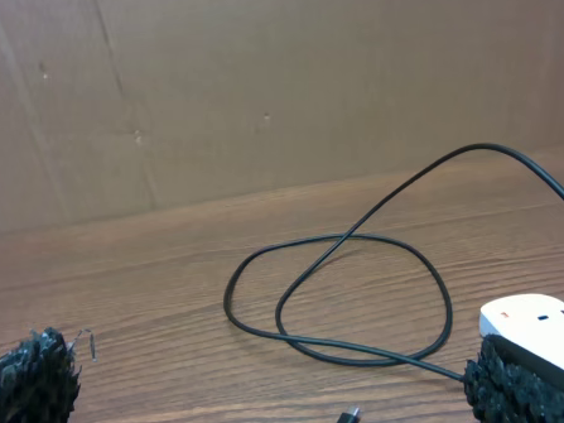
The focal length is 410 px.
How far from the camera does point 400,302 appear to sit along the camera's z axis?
14.31 inches

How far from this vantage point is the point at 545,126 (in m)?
0.611

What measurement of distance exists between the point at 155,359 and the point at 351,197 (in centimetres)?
32.6

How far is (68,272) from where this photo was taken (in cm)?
50.7

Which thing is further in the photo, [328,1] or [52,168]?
[52,168]

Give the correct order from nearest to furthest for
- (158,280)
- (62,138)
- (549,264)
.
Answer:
(549,264)
(158,280)
(62,138)

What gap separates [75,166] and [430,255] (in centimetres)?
50.8

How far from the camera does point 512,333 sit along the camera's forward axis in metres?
0.178

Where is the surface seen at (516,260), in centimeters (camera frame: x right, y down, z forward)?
(22.3, 4.7, 38.9)

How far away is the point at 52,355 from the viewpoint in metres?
0.084

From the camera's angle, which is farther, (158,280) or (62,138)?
(62,138)

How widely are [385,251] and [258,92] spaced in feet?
0.939

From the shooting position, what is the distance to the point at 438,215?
48.5 centimetres

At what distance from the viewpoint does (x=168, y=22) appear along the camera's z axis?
1.728ft

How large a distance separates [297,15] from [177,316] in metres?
0.400

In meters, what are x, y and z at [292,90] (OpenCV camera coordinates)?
(0.014, -0.170, 0.570)

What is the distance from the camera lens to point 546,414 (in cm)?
7.2

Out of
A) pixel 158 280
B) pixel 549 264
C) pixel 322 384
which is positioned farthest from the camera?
pixel 158 280

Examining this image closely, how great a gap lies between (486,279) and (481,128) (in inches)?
12.60

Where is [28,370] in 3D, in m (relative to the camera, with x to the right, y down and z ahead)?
(-0.047, 0.030, 0.076)

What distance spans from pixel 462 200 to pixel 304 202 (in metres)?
0.202

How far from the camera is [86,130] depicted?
581mm

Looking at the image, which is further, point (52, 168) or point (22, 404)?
point (52, 168)
